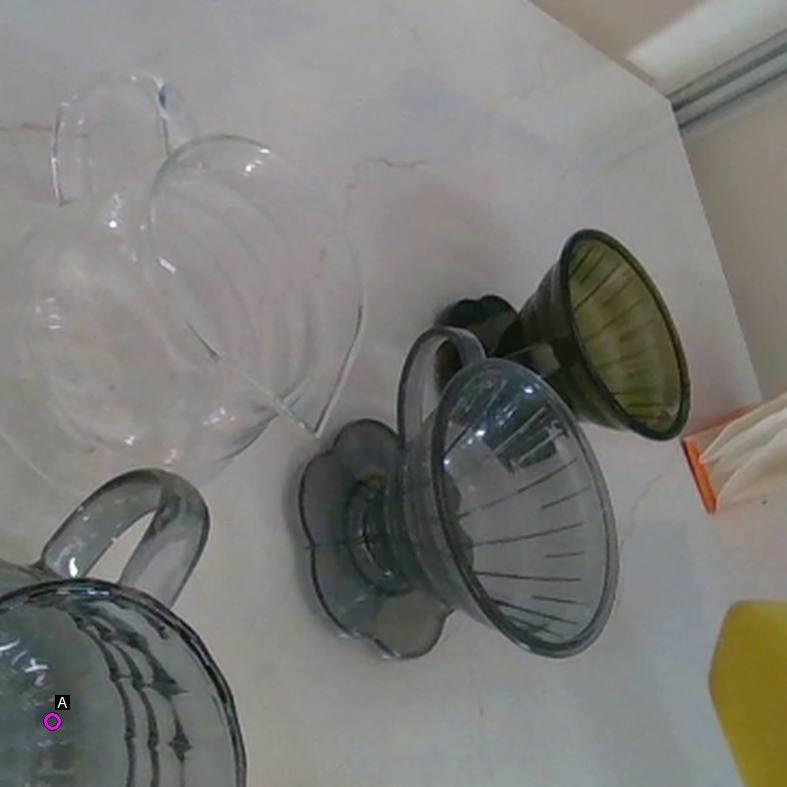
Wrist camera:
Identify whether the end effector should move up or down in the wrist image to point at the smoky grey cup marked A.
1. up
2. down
2

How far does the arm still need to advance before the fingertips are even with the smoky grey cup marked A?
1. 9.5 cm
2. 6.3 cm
1

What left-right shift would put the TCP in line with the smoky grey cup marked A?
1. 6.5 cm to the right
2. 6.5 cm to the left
2

